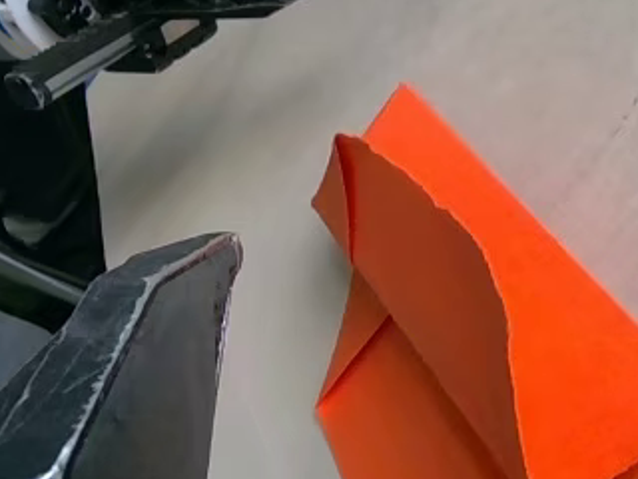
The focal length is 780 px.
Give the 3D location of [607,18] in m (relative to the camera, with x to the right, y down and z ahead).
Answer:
(0.074, -0.056, 0.188)

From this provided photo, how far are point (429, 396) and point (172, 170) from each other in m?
0.213

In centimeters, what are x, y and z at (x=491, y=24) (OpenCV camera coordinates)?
(5.2, -6.4, 22.5)

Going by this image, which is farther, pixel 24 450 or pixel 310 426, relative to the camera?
pixel 310 426

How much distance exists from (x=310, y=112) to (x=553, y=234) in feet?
0.446

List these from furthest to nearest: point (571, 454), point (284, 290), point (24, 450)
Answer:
point (284, 290)
point (571, 454)
point (24, 450)

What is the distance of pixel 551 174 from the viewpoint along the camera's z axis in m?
0.181

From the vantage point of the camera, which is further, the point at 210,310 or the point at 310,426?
the point at 310,426

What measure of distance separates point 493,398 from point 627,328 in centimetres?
2.8

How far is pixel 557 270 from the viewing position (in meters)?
0.161

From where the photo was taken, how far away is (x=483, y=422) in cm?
14.9

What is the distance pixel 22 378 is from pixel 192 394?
2.0 centimetres

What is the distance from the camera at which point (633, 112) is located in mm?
169

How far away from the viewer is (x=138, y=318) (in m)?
0.076

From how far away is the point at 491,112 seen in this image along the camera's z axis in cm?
20.8

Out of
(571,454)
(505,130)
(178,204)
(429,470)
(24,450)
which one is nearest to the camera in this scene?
(24,450)

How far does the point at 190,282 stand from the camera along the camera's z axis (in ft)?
0.295

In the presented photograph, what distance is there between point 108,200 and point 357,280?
220mm

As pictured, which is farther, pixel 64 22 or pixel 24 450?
pixel 64 22

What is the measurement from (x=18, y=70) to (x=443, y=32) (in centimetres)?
13.4

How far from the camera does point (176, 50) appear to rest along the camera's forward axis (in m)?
0.290

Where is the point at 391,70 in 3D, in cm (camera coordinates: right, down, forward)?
(2.4, -5.6, 25.6)

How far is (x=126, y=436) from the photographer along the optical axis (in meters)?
0.071
